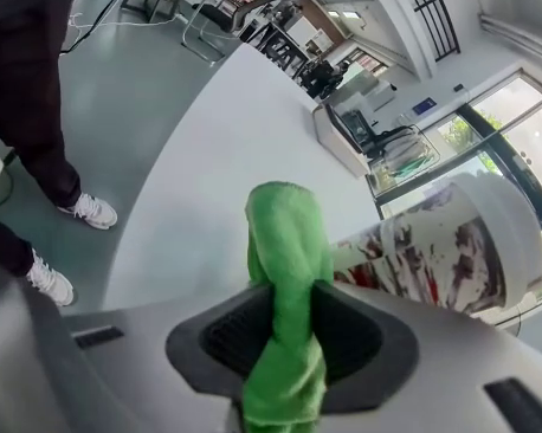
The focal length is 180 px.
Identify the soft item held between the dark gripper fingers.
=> It is a green cloth.
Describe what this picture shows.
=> A dark gripper holds a green cloth over a white table beside a patterned cup, with a person's legs and an office-like room in the background.
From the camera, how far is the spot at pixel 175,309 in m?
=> ~0.12 m.
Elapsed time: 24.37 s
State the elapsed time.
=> 24.37 s
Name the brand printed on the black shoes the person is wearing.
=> The shoes are white, not black.
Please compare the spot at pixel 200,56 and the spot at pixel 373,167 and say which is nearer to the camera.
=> The spot at pixel 200,56.
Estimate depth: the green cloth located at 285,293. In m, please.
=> ~0.10 m.
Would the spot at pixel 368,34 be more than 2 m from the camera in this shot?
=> Yep.
